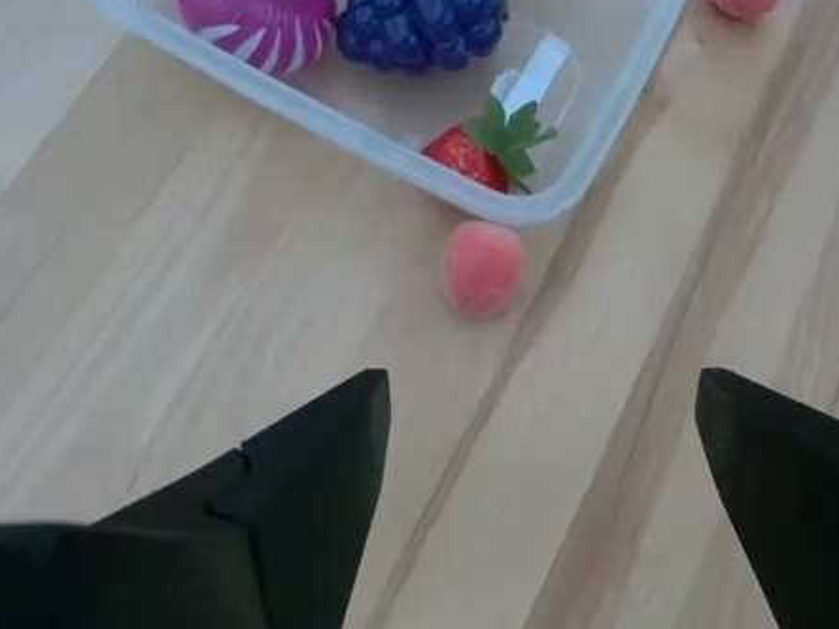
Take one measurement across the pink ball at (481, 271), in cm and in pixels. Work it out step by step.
True size: about 2.6 cm
Endpoints: (444, 264), (520, 280)
Size in pixels = sqrt((520 - 444)^2 + (280 - 264)^2) = 78 px
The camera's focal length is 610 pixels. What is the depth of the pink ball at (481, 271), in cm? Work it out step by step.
Depth = focal length * true size / size in pixels = 610 * 2.6 / 78 = 20.3 cm
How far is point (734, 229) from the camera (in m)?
0.241
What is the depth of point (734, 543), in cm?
21.4
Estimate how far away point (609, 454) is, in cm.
21.7
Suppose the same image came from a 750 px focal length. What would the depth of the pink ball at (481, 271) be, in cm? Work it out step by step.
Depth = focal length * true size / size in pixels = 750 * 2.6 / 78 = 25.0 cm
